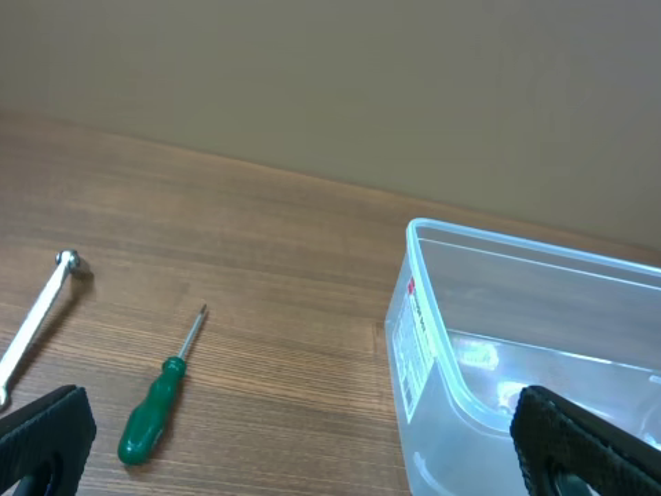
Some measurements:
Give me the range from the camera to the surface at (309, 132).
23.1 in

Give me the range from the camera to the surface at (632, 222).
25.7 in

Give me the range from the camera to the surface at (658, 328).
15.6 in

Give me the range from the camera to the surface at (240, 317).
13.8 in

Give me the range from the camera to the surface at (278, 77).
21.7 in

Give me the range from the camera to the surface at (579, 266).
14.4 in

